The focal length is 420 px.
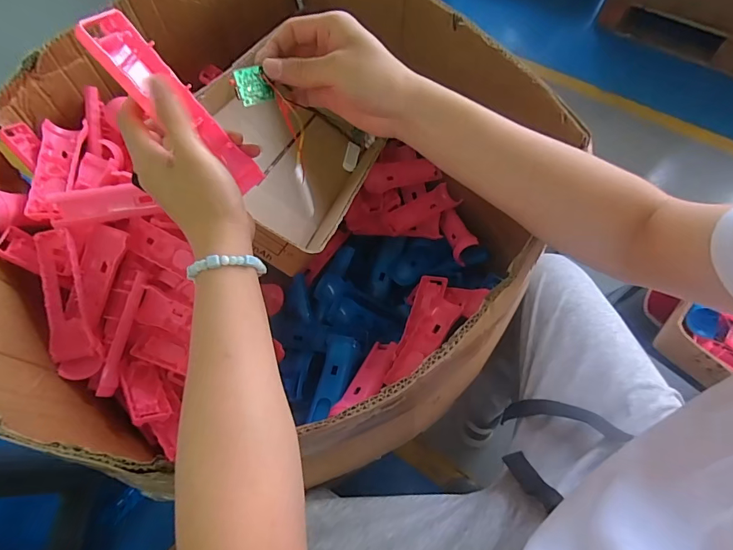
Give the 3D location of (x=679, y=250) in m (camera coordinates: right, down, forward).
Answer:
(0.239, -0.019, 0.318)

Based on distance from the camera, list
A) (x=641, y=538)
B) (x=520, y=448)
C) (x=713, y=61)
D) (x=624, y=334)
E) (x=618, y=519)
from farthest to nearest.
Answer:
(x=713, y=61), (x=624, y=334), (x=520, y=448), (x=618, y=519), (x=641, y=538)

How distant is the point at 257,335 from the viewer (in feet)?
0.98

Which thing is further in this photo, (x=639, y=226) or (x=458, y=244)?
(x=458, y=244)

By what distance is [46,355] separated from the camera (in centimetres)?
48.5

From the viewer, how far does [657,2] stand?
144.8 cm

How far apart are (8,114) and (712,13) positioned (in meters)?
1.96

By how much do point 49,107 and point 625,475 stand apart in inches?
30.99

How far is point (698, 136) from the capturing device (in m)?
1.49

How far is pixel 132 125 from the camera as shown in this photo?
299 millimetres

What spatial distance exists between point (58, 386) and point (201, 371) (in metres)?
0.32

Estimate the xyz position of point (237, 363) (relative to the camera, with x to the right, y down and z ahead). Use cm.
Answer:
(-8.7, 5.9, 28.0)

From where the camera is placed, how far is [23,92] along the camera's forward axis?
54.5 cm

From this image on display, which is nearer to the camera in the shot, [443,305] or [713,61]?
[443,305]

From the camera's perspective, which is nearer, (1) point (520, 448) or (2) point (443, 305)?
(1) point (520, 448)

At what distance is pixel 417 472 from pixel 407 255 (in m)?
0.56

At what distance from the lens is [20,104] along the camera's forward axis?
54.6 centimetres

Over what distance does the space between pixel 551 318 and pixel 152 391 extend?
1.746ft

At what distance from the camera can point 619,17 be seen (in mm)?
1511

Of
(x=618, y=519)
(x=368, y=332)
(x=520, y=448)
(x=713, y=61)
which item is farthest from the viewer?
(x=713, y=61)

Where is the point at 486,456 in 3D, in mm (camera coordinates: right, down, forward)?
(279, 420, 962)

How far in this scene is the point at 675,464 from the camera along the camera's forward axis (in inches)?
11.33

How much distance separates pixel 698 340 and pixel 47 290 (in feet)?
2.65
